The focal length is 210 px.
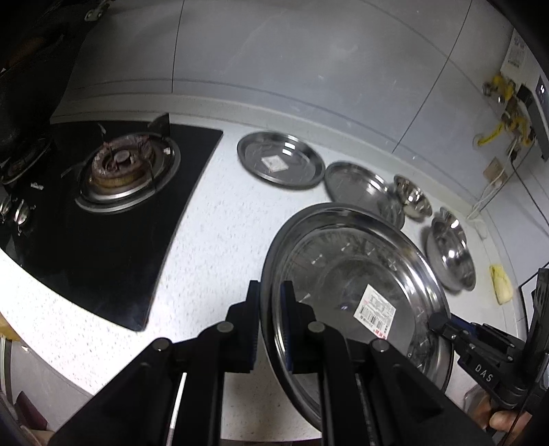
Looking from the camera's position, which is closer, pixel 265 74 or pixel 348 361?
pixel 348 361

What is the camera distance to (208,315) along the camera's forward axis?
204 mm

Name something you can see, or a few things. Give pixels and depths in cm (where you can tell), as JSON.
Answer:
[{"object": "tiled wall", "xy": [292, 61], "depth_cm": 33.3}, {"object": "yellow cloth", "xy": [501, 280]}, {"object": "large steel plate", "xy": [349, 274], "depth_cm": 16.8}, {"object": "black gas hob", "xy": [113, 191], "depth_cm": 24.2}]

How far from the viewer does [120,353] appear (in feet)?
0.48

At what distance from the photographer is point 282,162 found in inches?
15.42

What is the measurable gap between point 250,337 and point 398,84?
0.54m

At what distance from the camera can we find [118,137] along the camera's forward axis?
32.3 cm

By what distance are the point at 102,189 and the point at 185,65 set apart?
1.081 feet

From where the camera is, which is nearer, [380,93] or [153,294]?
[153,294]

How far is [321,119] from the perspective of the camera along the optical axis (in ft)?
1.43

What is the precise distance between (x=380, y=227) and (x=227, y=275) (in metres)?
0.18

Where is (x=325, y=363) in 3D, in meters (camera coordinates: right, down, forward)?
(0.019, 0.046, 0.061)

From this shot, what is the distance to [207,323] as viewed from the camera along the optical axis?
0.20 metres

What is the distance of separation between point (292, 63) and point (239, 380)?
52.9 centimetres

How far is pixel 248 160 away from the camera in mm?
361

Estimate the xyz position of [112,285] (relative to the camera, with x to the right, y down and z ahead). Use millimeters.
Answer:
(-180, 62, 182)

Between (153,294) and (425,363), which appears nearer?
(425,363)

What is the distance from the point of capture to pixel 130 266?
20.2 centimetres
